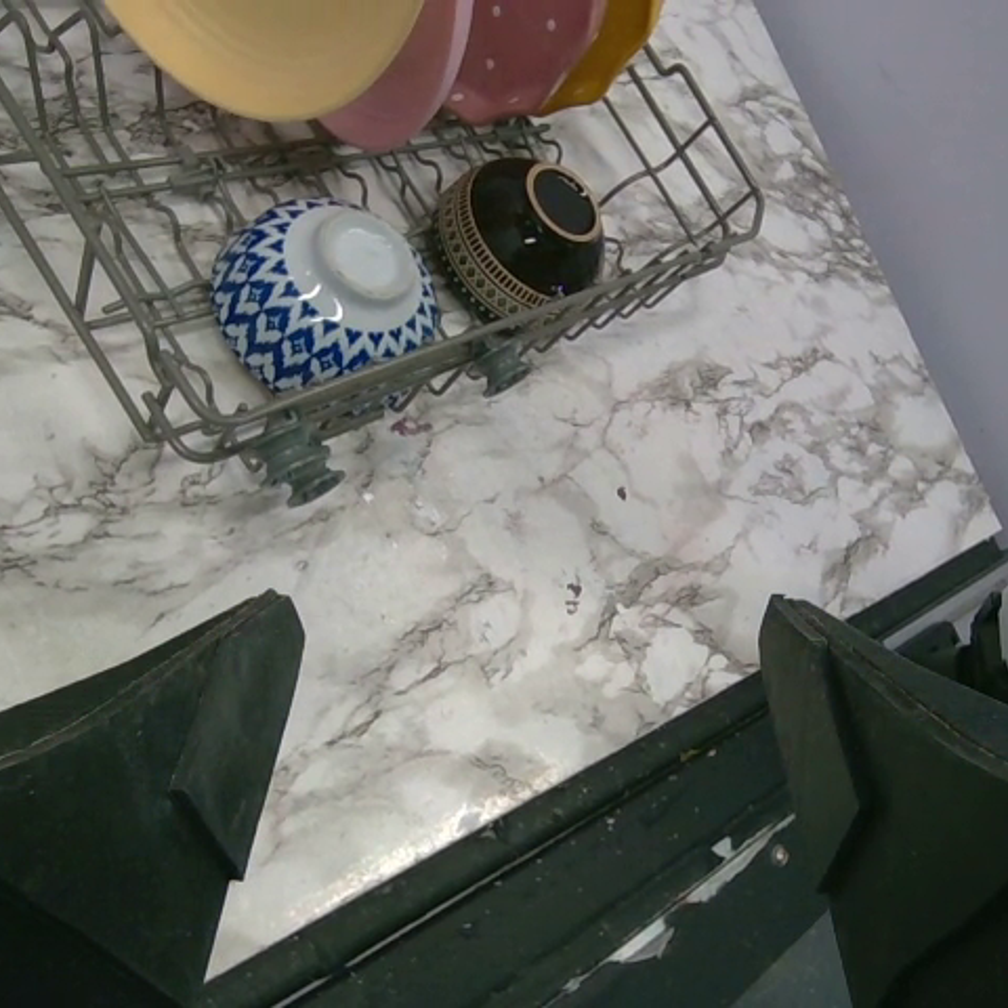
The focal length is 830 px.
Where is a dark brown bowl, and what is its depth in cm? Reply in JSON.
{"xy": [519, 234], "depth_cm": 46.7}
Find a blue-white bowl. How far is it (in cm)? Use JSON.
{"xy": [330, 295], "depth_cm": 38.2}
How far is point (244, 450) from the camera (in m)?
0.328
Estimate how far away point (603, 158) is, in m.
0.632
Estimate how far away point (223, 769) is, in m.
0.120
